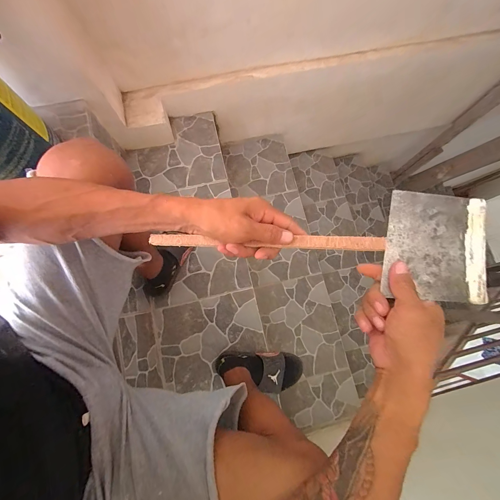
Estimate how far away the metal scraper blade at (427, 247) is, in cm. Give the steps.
Edges: (434, 194), (434, 301)
True size ≈ 12.4 cm
Apparent size = 301 - 194 = 107 px
Focal length ≈ 230 px
Depth = focal length · true size / apparent size = 230 · 12.4 / 107 = 26.7 cm
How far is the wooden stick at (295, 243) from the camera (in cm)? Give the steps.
Edges: (148, 239), (386, 243)
True size ≈ 29.9 cm
Apparent size = √((386 - 148)² + (243 - 239)²) = 238 px
Depth = focal length · true size / apparent size = 230 · 29.9 / 238 = 28.9 cm
